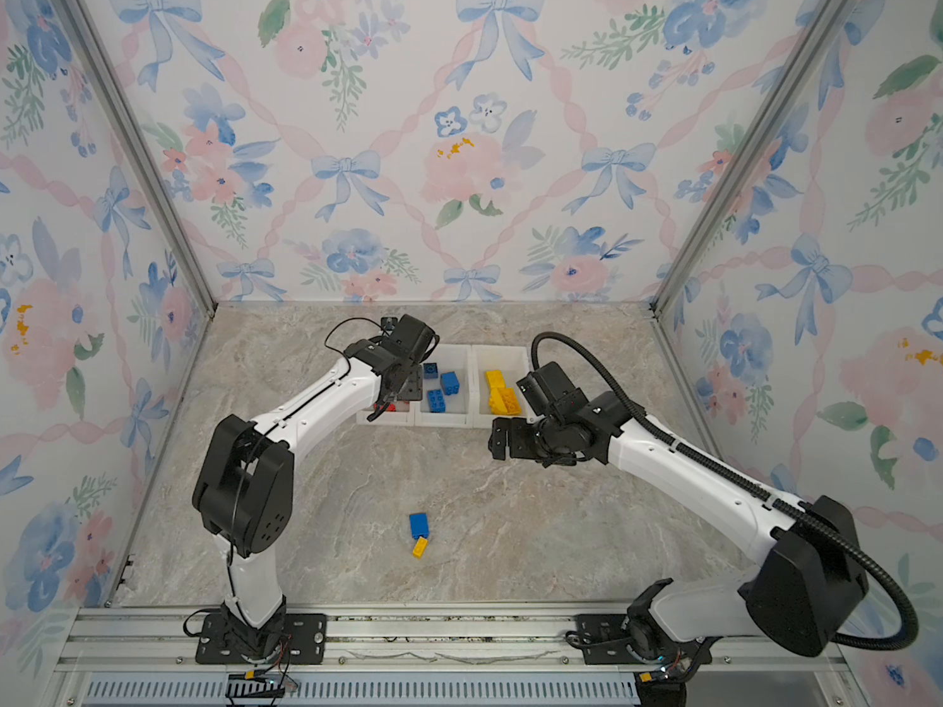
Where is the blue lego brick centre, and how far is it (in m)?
(420, 525), 0.870 m
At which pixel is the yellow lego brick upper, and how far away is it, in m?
(497, 380), 1.060 m
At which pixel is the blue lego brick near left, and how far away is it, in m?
(437, 404), 1.018 m
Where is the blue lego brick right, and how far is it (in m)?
(450, 380), 1.052 m
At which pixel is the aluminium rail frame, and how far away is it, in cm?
(393, 658), 74.4 cm
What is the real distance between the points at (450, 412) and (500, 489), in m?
0.192
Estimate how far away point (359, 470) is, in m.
0.944
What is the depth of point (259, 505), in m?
0.478
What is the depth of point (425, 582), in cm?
81.5
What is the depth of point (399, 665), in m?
0.744
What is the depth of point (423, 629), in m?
0.771
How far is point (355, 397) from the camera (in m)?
0.587
